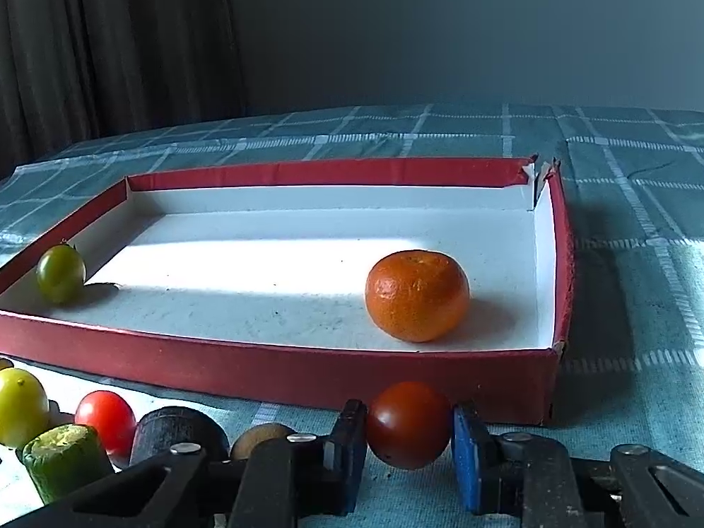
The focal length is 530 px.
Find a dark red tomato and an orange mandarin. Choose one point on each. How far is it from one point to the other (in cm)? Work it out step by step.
Dark red tomato: pixel (411, 425), depth ≈ 12.5 cm
Orange mandarin: pixel (418, 295), depth ≈ 21.4 cm
Offset in the image plane ≈ 3.1 cm
Depth offset = 21.4 - 12.5 = 8.9 cm
Distance = √(offset in the image plane² + depth offset²) = √(3.1² + 8.9²) = 9.4 cm
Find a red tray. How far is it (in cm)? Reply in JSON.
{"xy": [273, 371], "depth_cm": 18.8}
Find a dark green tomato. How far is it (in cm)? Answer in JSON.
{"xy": [61, 273], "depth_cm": 26.7}
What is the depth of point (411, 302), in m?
0.214
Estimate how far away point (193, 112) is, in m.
1.220
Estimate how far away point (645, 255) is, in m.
0.279
